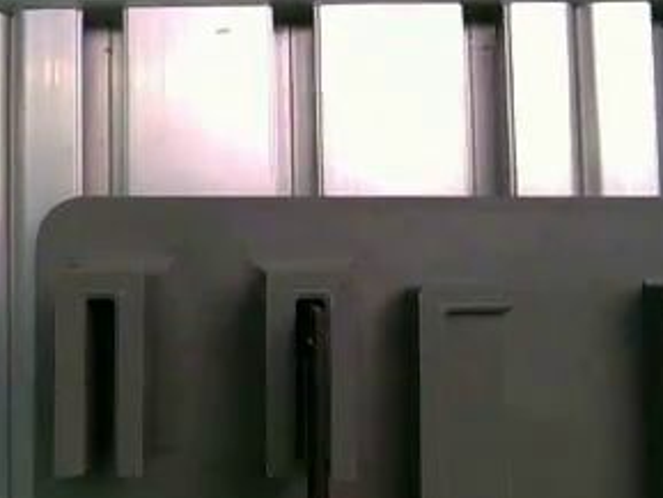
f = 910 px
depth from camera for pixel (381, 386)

18.0 centimeters

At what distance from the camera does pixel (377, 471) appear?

17.9 centimeters

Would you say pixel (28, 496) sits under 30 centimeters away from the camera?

yes

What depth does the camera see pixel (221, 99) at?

18.3 centimeters

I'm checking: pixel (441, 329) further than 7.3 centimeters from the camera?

yes

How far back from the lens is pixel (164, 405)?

17.6 centimeters

